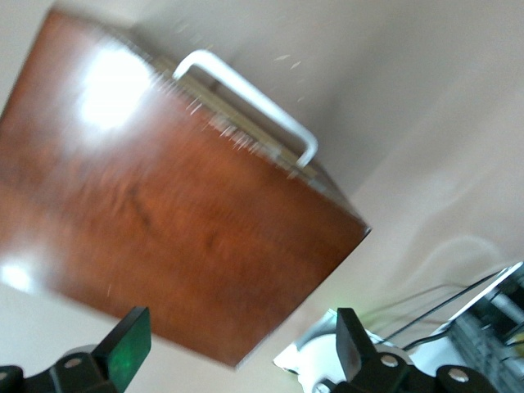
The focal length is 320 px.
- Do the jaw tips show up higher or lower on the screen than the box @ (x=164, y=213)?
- lower
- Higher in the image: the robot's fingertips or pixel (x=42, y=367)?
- the robot's fingertips
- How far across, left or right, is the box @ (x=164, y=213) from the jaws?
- 8.8 centimeters left
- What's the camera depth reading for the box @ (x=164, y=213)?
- about 30.9 centimeters
